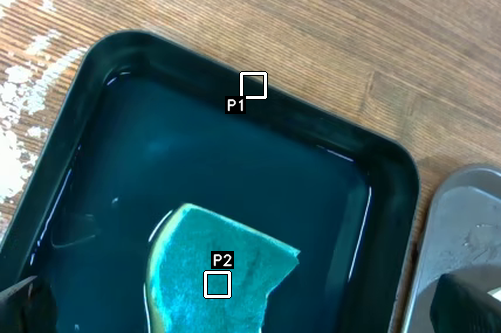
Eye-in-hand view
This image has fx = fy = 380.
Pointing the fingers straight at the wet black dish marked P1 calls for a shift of 0.6 cm to the right and 2.2 cm up.
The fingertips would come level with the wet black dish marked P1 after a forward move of 12.0 cm.
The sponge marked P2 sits 18.2 cm from the camera.
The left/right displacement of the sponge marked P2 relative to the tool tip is 1.2 cm to the left.
